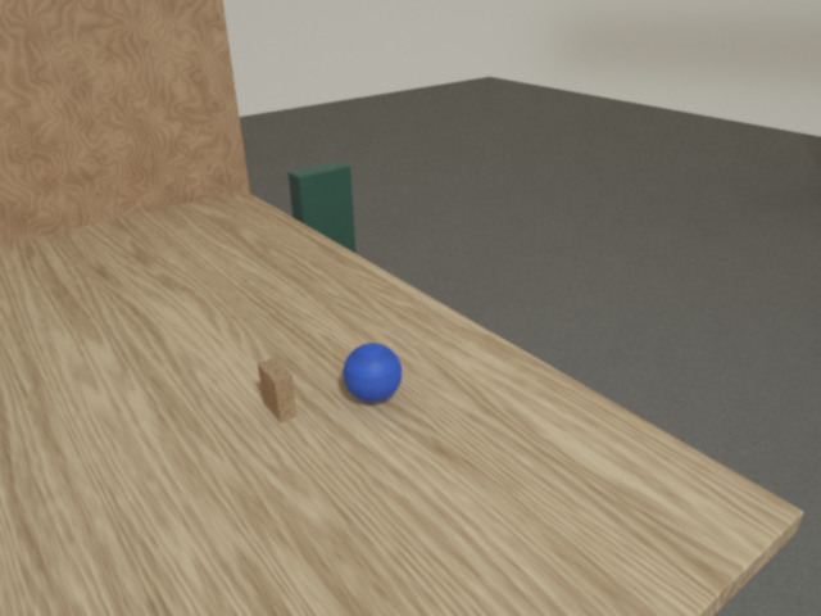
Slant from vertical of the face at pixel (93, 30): 0 degrees
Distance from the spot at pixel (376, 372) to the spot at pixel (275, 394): 0.113 m
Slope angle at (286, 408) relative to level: 90 degrees
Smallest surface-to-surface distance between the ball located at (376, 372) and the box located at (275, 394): 0.058 m
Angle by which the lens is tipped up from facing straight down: 61 degrees
